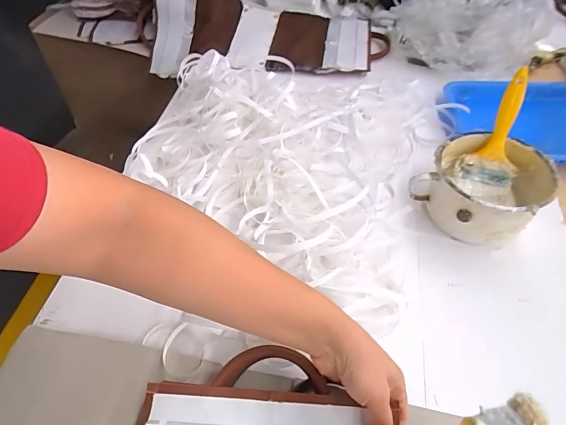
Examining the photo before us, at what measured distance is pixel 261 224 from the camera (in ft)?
1.622

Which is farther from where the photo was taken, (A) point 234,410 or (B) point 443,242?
(B) point 443,242

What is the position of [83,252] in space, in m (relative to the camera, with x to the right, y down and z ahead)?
(-0.134, 0.027, 0.260)

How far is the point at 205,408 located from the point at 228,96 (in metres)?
0.474

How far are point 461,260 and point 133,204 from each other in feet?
1.403

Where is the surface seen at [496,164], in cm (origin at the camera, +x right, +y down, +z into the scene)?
(29.5, -6.6, 54.1)

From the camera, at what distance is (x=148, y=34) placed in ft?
3.342

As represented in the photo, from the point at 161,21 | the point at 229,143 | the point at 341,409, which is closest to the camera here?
the point at 341,409

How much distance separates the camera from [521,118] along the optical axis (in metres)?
0.716

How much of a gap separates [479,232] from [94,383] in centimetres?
48.8

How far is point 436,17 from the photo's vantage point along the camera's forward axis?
32.16 inches

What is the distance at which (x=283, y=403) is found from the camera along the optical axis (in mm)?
353

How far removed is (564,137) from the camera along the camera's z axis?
0.682 m

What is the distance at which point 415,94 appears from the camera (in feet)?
2.418

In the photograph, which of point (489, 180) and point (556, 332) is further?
point (489, 180)

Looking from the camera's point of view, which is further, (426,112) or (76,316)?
(426,112)

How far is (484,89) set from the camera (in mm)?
731

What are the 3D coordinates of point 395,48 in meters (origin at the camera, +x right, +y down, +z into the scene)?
(0.233, -0.341, 0.822)

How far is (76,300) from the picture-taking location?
0.478 metres

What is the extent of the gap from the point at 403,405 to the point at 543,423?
10.8 cm

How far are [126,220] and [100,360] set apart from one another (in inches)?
9.30

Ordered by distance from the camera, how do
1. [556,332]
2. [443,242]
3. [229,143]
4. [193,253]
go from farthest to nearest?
[229,143]
[443,242]
[556,332]
[193,253]

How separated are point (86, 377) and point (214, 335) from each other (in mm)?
138
